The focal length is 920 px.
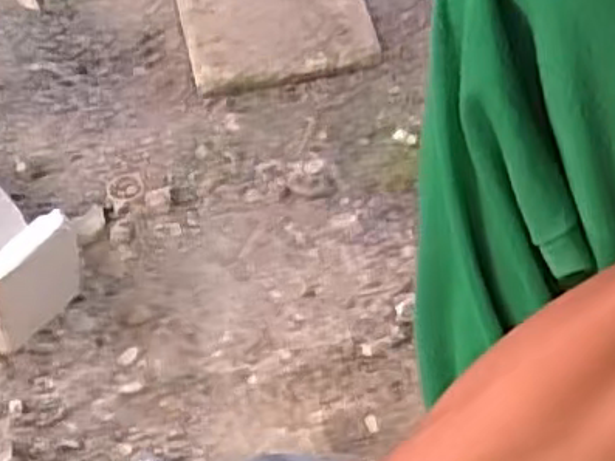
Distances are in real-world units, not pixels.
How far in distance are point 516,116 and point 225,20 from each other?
63.6cm

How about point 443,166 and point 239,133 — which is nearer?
point 443,166

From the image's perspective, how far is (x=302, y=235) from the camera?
0.871 metres

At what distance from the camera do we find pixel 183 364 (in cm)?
78.0

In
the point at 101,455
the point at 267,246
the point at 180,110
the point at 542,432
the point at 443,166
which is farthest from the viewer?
the point at 180,110

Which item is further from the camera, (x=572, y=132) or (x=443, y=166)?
(x=443, y=166)

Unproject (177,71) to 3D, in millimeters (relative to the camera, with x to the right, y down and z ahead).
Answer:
(-140, -171, 988)

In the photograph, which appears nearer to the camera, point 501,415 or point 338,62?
point 501,415

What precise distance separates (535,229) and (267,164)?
0.523m

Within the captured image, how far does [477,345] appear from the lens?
476mm

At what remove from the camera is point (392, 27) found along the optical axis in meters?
1.002

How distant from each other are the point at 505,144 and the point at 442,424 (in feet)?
0.405

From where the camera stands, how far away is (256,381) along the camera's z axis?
0.768 m

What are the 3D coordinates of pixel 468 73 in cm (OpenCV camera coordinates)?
(6.7, -6.6, 39.7)

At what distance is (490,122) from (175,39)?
67.9 cm

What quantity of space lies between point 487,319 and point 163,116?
0.564 metres

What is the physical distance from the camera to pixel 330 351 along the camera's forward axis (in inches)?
30.78

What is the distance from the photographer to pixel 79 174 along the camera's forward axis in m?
0.902

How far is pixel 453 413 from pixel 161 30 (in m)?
0.740

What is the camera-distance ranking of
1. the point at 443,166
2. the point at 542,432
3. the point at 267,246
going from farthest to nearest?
the point at 267,246
the point at 443,166
the point at 542,432

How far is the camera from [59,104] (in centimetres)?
97.5

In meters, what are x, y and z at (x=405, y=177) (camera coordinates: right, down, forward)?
(0.094, -0.052, 0.912)

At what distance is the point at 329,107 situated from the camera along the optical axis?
955mm
